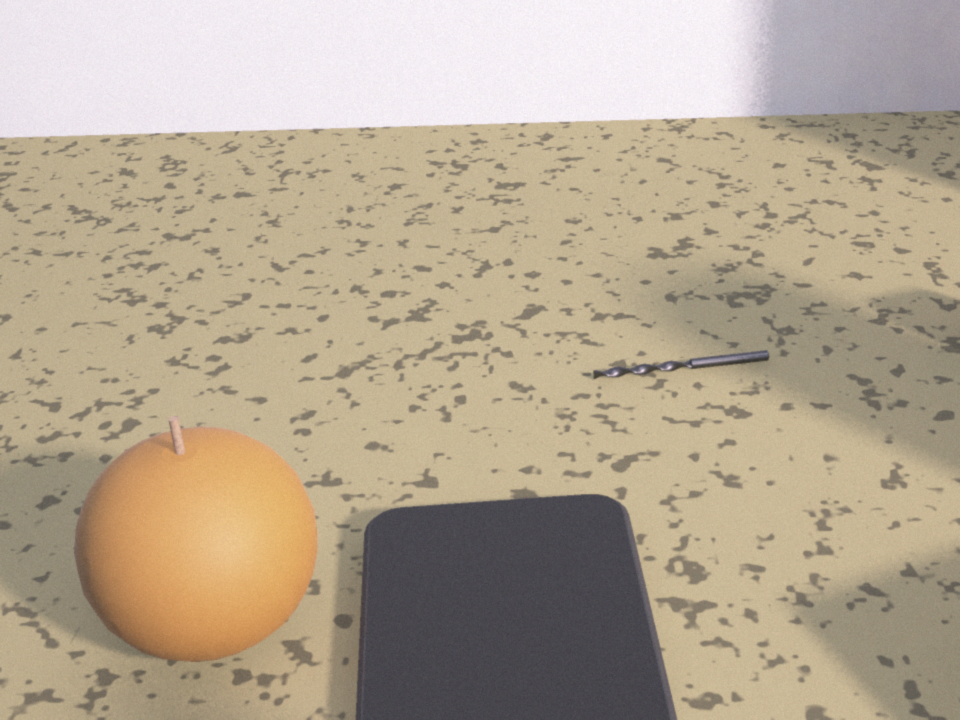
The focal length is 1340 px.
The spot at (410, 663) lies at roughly 0.341 m from the camera.
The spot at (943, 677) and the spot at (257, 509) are 0.177 m apart.
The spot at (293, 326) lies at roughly 0.516 m from the camera.
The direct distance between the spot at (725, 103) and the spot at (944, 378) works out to 0.263 m.
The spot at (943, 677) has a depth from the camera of 0.338 m.
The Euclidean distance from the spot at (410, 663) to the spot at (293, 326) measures 0.205 m.
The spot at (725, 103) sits 0.681 m from the camera.
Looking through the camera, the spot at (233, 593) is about 0.329 m away.
